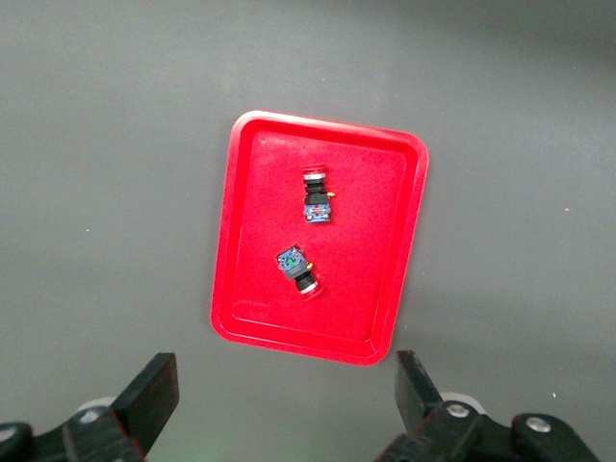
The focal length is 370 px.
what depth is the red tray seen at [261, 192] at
21 inches

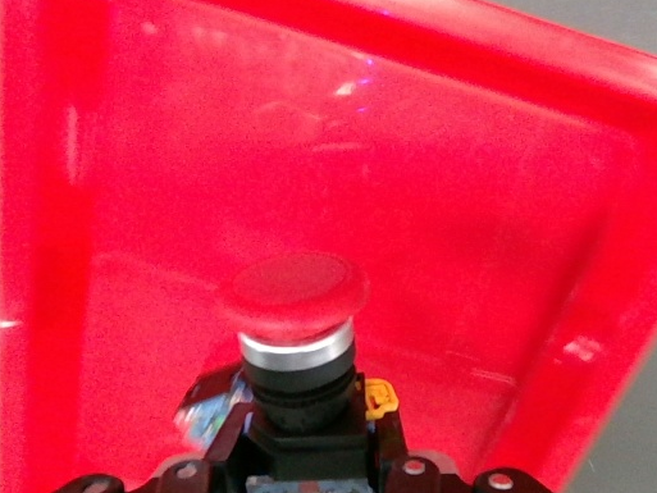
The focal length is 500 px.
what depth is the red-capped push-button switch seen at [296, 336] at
5 inches

